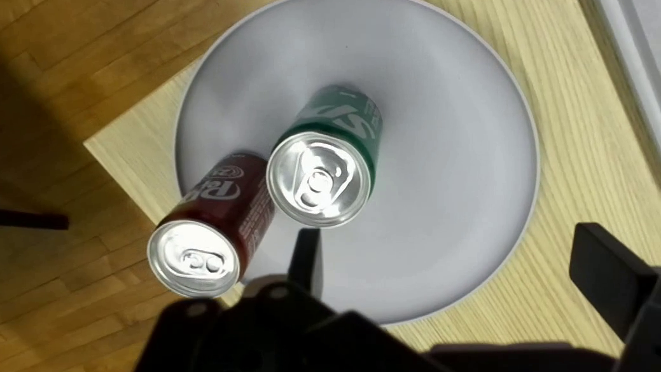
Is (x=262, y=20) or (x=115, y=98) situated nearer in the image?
(x=262, y=20)

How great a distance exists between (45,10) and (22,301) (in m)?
0.89

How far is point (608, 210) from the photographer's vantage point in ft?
1.10

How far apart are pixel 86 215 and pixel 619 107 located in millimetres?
1320

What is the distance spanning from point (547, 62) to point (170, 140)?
0.906 feet

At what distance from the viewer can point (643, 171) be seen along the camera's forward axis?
320mm

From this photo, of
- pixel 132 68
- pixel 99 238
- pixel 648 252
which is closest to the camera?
pixel 648 252

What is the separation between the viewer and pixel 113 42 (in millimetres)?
1092

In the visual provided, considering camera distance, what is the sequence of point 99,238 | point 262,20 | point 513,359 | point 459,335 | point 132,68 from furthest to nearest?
point 99,238 > point 132,68 > point 459,335 > point 262,20 > point 513,359

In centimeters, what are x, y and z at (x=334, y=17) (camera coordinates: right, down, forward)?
(0.3, -10.9, 30.1)

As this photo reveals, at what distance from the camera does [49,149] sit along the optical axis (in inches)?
48.59

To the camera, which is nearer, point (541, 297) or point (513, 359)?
point (513, 359)

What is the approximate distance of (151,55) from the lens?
3.580 ft

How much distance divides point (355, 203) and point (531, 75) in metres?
0.16

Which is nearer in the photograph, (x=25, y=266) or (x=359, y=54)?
(x=359, y=54)

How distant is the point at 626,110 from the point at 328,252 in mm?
241

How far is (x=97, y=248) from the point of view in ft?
4.41

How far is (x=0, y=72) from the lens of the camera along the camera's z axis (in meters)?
1.17

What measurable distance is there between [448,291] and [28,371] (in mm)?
1715

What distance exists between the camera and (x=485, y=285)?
1.241 feet

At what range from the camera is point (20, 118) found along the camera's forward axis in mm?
1211

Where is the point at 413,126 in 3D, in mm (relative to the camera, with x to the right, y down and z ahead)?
(59, -42, 328)

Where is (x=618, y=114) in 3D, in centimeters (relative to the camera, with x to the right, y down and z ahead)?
(19.7, -4.9, 30.7)
